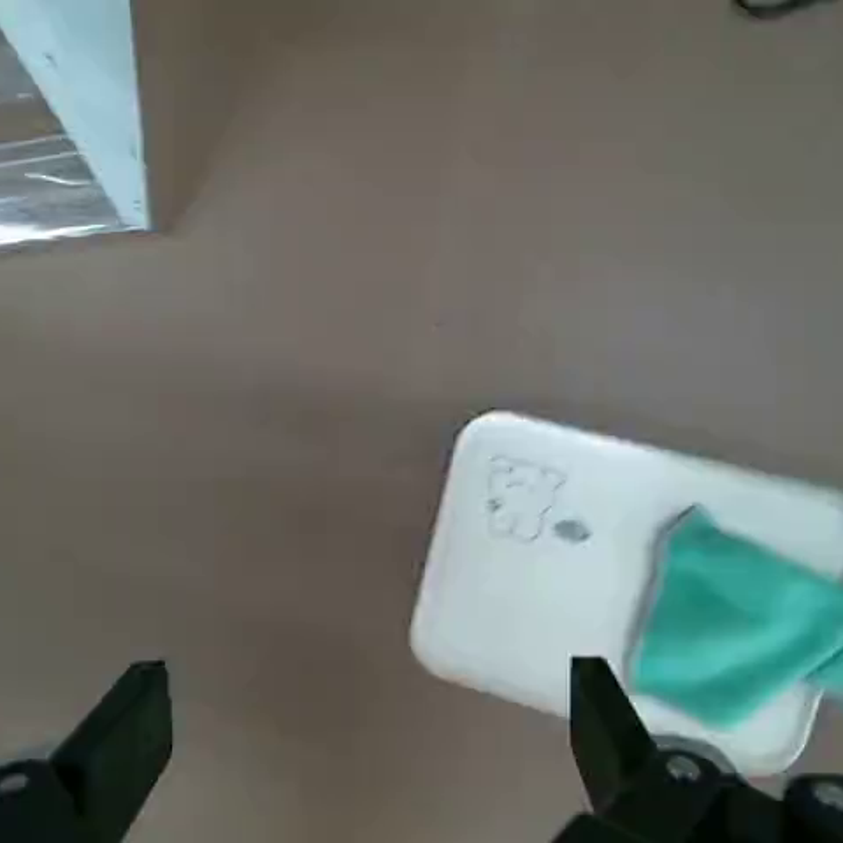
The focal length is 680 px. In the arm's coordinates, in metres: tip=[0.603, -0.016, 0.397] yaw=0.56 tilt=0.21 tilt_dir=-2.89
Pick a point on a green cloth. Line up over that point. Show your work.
Green cloth: at (754, 626)
Spot straight below the gripper: (503, 467)
Error right in the image ≈ 0.178 m
Error up in the image ≈ -0.104 m
Image right, in the arm's axes = (cos(yaw), sin(yaw)) = (cos(0.56), sin(0.56)) = (0.847, 0.531)
Image up, in the arm's axes = (-sin(yaw), cos(yaw)) = (-0.531, 0.847)
Move = error right * image right + error up * image up = 0.178 * (0.847, 0.531) + (-0.104) * (-0.531, 0.847) = (0.206, 0.006) m
New position = tip + move = (0.603, -0.016) + (0.206, 0.006) = (0.809, -0.010) m
Length of the move = sqrt(0.206^2 + 0.006^2) = 0.206 m
Lined up to begin with (within 0.02 m)? 0.206 >= 0.02, so no
